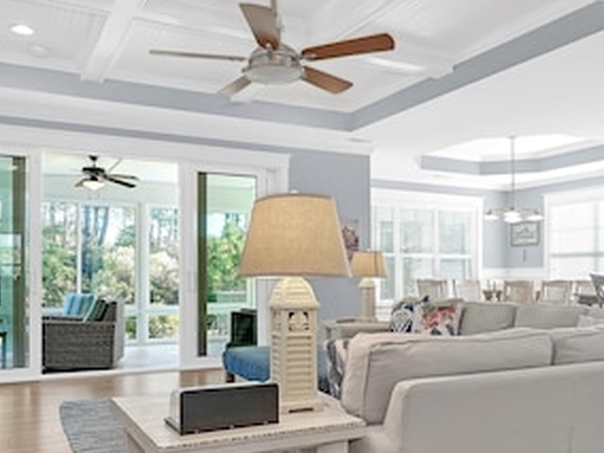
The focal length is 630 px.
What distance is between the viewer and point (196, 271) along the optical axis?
6644 millimetres

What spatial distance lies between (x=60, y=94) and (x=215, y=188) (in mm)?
1858

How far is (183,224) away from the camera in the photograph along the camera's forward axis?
664 centimetres

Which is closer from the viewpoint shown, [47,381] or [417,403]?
[417,403]

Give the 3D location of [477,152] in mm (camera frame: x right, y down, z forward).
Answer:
(2575, -1077, 9304)

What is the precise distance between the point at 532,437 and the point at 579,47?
3.21 m

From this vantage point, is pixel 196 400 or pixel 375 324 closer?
pixel 196 400

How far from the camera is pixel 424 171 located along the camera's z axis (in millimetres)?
9210

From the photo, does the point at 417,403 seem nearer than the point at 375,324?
Yes

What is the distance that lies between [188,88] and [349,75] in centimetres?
156

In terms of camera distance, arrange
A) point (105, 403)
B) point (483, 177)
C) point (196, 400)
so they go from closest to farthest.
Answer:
point (196, 400), point (105, 403), point (483, 177)

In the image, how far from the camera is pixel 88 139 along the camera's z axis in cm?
605

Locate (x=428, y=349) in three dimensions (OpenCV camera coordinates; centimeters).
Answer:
(42, 41, 205)

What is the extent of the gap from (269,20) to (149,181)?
618 cm

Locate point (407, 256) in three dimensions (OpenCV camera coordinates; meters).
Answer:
(1.62, 0.47, 9.68)

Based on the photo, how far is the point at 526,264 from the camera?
1021 cm

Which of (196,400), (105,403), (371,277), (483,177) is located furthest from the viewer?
(483,177)

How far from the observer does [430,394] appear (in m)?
1.87

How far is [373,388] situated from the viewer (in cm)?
203

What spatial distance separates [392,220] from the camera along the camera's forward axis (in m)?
9.60

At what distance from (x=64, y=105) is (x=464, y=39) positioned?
3.54 meters

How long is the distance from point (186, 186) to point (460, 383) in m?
5.09

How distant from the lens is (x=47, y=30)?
487cm
